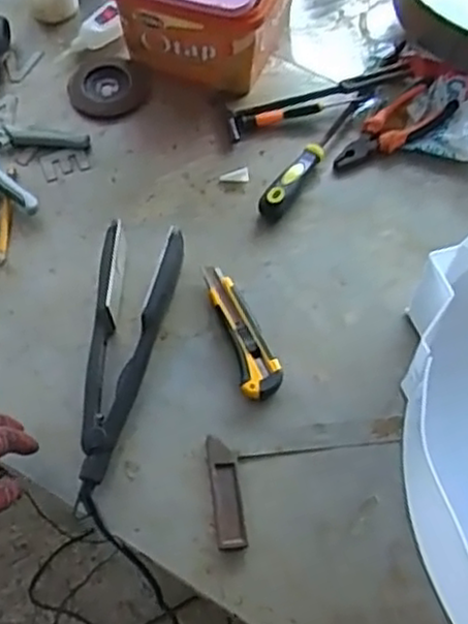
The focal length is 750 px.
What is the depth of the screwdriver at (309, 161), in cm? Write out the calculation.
Edges: (363, 101), (261, 216)
Actual size across the view ≈ 17.4 cm
Size in pixels = sqrt((363 - 261)^2 + (216 - 101)^2) = 154 px
Distance from the camera = focal length * actual size / size in pixels = 750 * 17.4 / 154 = 84.7 cm
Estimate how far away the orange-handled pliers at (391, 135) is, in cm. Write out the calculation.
Edges: (345, 170), (453, 98)
Actual size across the view ≈ 15.1 cm
Size in pixels = sqrt((453 - 345)^2 + (170 - 98)^2) = 130 px
Distance from the camera = focal length * actual size / size in pixels = 750 * 15.1 / 130 = 87.1 cm
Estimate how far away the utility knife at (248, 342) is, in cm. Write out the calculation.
Edges: (217, 267), (262, 401)
Actual size across the view ≈ 14.5 cm
Size in pixels = sqrt((262 - 217)^2 + (401 - 267)^2) = 141 px
Distance from the camera = focal length * actual size / size in pixels = 750 * 14.5 / 141 = 77.1 cm
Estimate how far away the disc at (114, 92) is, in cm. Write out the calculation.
Edges: (67, 89), (150, 89)
Actual size across the view ≈ 10.3 cm
Size in pixels = 150 - 67 = 83 px
Distance from the camera = focal length * actual size / size in pixels = 750 * 10.3 / 83 = 93.1 cm
